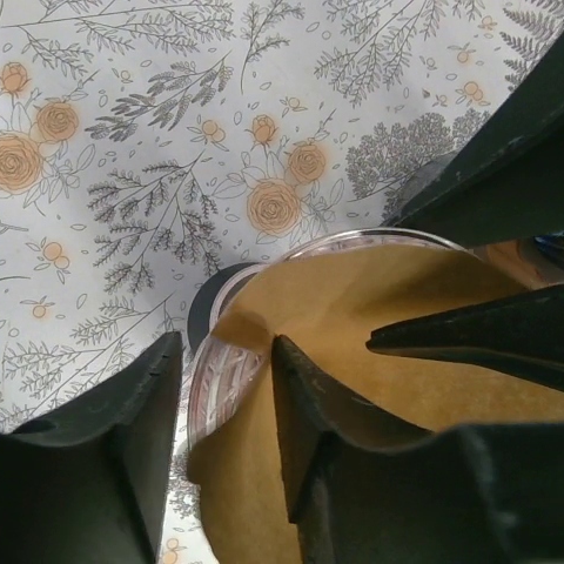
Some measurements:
**Tell me which way, left or right, the TCP should go for the brown paper coffee filter at (x=327, y=300). Format: JSON**
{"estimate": "right"}

**what depth is the brown paper coffee filter at (x=327, y=300) at
Report lengths in m. Format: JSON**
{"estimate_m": 0.135}

